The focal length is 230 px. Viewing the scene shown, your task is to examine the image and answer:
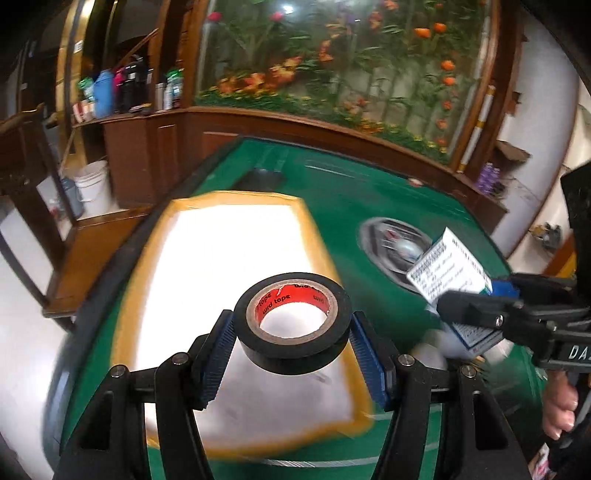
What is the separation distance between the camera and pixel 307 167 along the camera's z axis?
52.8 centimetres

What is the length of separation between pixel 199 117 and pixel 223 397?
141.7 cm

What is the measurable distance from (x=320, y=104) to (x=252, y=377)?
137.2 centimetres

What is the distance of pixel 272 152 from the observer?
0.56 metres

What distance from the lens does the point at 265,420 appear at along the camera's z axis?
146mm

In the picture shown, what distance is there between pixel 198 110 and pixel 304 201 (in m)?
1.14

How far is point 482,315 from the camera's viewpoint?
0.285 feet

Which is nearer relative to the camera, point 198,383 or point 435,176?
point 198,383

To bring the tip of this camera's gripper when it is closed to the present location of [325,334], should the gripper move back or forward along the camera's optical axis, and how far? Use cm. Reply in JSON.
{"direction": "back", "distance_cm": 3.3}

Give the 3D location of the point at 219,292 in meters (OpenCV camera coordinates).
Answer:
(-0.075, 0.039, 0.226)

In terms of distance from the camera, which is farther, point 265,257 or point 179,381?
point 265,257

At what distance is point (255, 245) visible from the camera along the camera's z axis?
278mm

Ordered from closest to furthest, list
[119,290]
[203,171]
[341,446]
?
[341,446]
[119,290]
[203,171]

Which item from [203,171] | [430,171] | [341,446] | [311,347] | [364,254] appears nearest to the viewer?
[311,347]

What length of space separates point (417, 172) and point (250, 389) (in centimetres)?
150.8

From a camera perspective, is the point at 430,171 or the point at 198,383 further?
the point at 430,171

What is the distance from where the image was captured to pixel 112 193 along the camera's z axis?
4.387ft

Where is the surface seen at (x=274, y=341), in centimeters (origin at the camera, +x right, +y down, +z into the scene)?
(-0.8, 3.9, 9.7)

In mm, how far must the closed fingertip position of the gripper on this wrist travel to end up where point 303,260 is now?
148

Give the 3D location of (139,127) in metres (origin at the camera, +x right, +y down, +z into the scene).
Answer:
(-0.914, -0.756, 0.968)

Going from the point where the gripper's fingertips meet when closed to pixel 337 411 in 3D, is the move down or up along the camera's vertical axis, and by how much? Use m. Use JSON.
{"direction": "down", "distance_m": 0.100}

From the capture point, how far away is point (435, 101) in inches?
38.70

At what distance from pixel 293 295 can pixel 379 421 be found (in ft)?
0.52

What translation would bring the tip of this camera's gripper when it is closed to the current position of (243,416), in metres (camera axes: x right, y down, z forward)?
(-0.039, 0.094, 0.014)

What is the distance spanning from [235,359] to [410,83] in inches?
61.52

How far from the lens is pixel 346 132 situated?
3.683ft

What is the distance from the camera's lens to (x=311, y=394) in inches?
6.61
